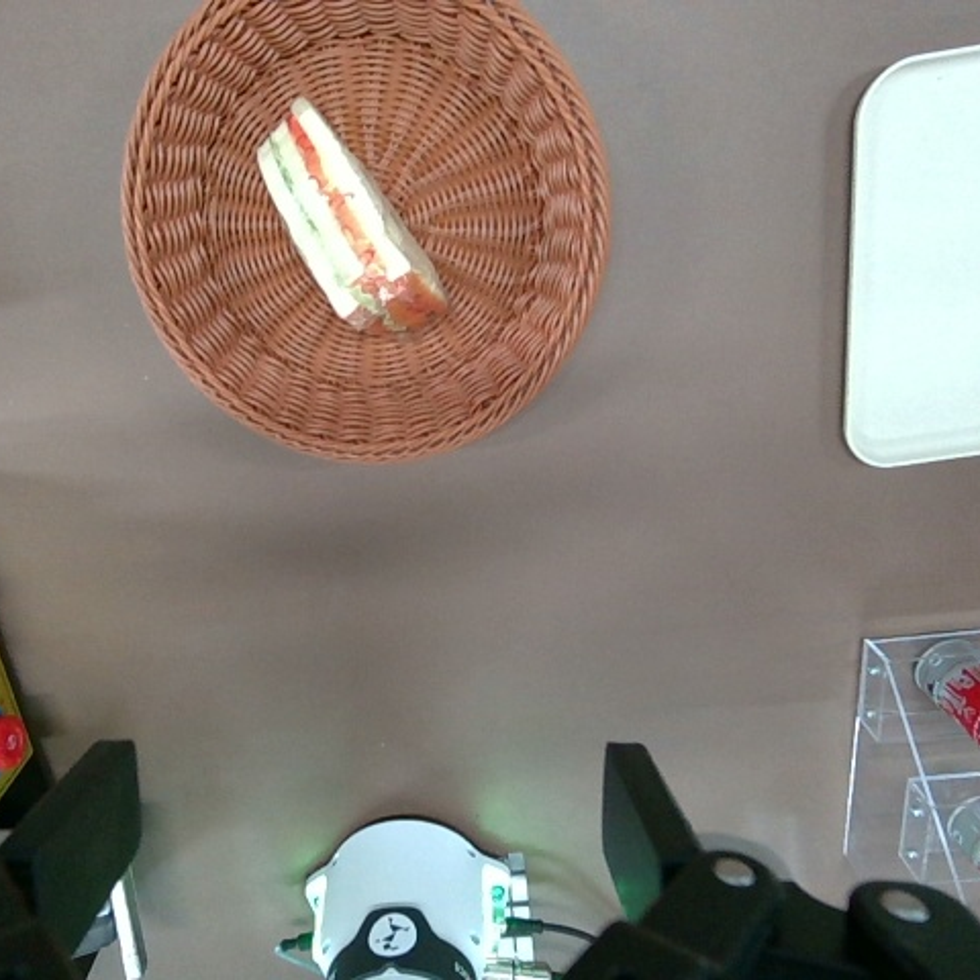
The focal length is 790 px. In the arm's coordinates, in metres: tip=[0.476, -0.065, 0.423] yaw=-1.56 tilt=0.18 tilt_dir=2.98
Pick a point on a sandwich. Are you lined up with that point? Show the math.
Sandwich: at (378, 280)
Going straight down, the gripper lands at: (433, 377)
Error right in the image ≈ -0.024 m
Error up in the image ≈ 0.073 m
Image right, in the arm's axes = (cos(yaw), sin(yaw)) = (cos(-1.56), sin(-1.56)) = (0.011, -1.000)
Image up, in the arm's axes = (-sin(yaw), cos(yaw)) = (1.000, 0.011)
Move = error right × image right + error up × image up = -0.024 × (0.011, -1.000) + 0.073 × (1.000, 0.011) = (0.073, 0.025) m
New position = tip + move = (0.476, -0.065) + (0.073, 0.025) = (0.549, -0.040) m
Length of the move = √(0.073² + 0.025²) = 0.077 m
Lined up (within 0.02 m)? 0.077 ≥ 0.02, so no
